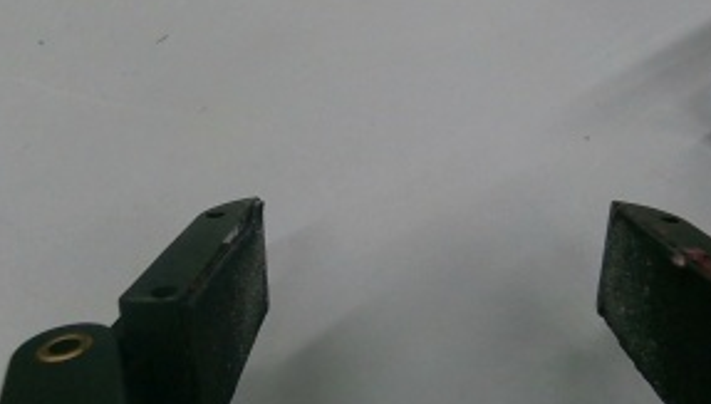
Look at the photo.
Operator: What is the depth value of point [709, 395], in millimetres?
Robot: 67 mm
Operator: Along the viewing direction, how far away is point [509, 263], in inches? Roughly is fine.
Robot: 5 in
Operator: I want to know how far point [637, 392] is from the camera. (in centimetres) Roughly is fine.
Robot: 10 cm
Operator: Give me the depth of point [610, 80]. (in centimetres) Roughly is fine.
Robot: 15 cm
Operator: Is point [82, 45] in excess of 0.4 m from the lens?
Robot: no
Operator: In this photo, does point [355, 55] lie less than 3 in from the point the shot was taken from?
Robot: no
